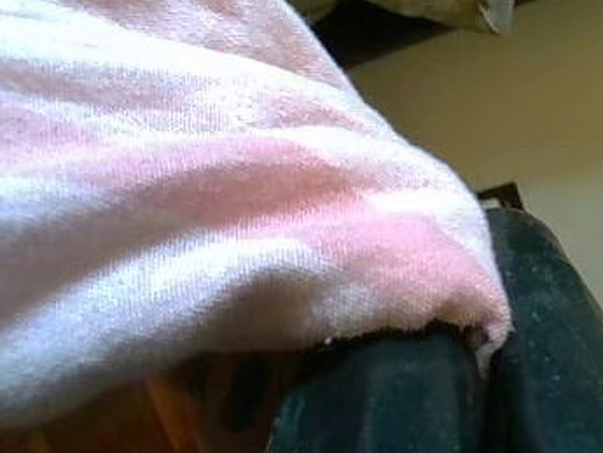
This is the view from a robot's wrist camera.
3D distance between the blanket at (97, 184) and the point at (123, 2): 1in
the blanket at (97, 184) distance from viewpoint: 2in
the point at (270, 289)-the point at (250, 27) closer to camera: the point at (270, 289)
